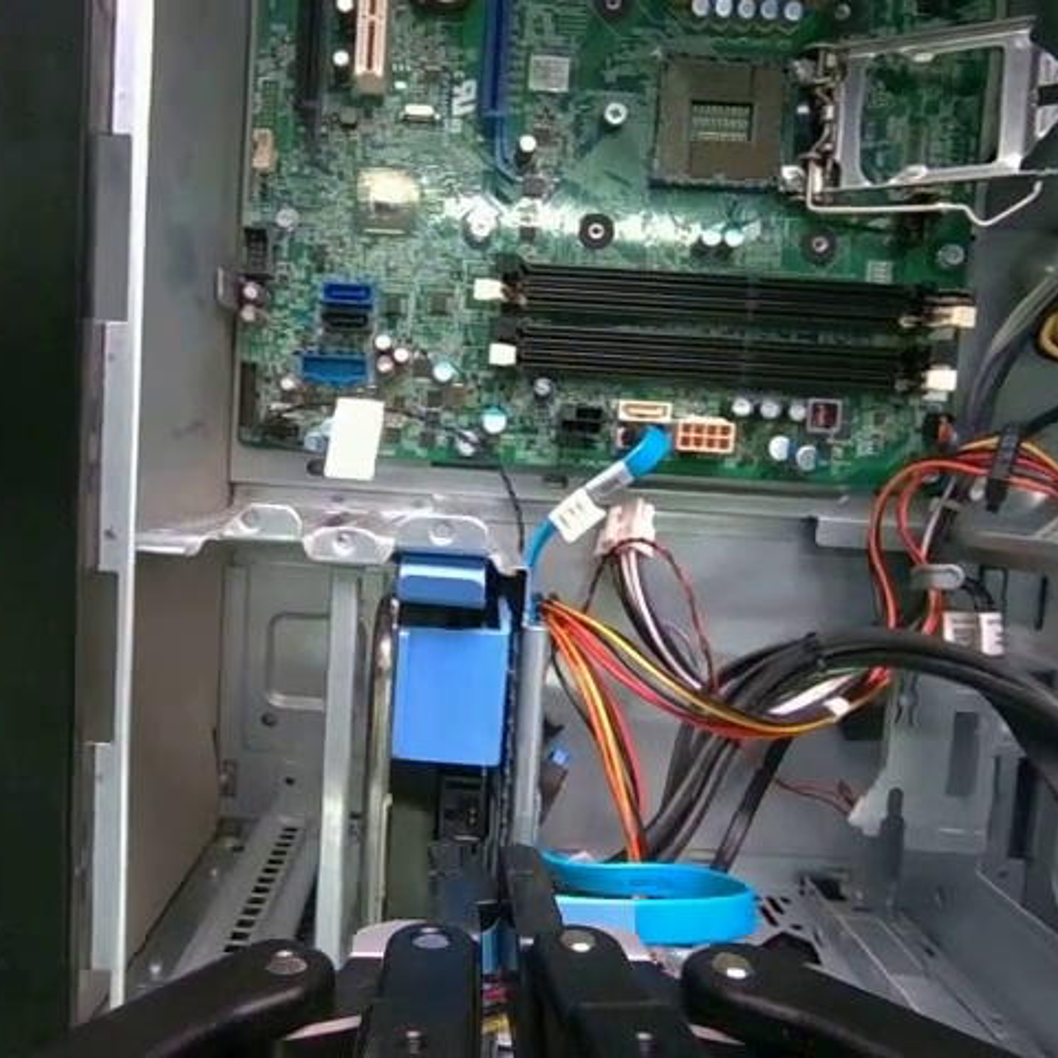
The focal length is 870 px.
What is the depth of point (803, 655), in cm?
26.2
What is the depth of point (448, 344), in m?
0.297
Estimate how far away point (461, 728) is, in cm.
16.8
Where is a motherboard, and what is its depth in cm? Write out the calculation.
Pixel: (538, 225)
Edge pixels: (243, 211), (969, 246)
Span in the image = √((969 − 243)² + (246 − 211)²) = 727 px
Physical span ≈ 24.3 cm
Distance from the camera = focal length × physical span ÷ span in the image = 870 × 24.3 ÷ 727 = 29.1 cm
